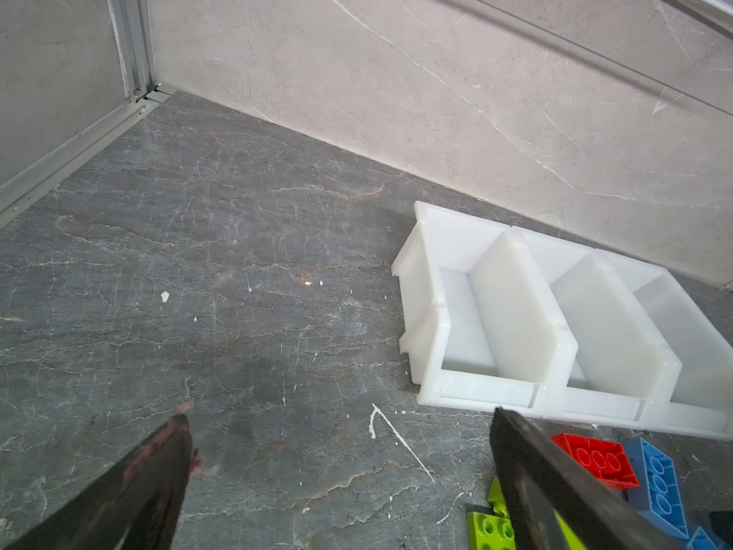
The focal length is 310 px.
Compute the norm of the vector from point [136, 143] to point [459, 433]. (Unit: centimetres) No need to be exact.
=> Approximately 46 cm.
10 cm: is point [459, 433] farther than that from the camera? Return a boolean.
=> True
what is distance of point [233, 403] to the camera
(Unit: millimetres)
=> Approximately 231 mm.
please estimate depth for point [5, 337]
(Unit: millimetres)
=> Approximately 202 mm.
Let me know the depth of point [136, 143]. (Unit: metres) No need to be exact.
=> Approximately 0.35 m.
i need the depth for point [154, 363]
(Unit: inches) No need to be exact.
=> Approximately 9 in.
